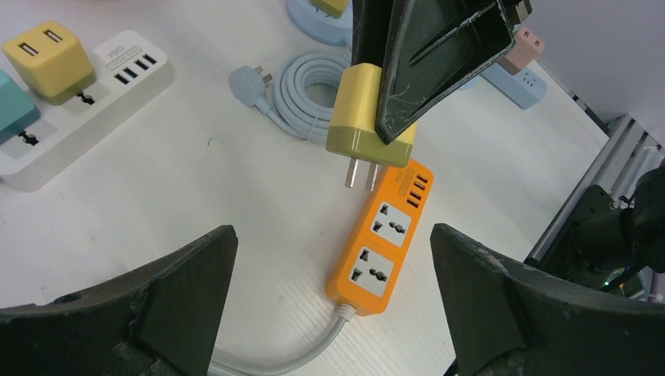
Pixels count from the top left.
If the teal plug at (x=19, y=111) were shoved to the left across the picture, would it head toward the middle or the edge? The edge.
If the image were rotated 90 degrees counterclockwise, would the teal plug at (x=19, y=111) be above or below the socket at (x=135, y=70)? Below.
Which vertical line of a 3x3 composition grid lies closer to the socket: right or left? Left.
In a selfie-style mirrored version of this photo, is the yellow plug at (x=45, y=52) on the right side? Yes.
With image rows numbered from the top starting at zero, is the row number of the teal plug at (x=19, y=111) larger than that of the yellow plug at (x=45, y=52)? Yes.
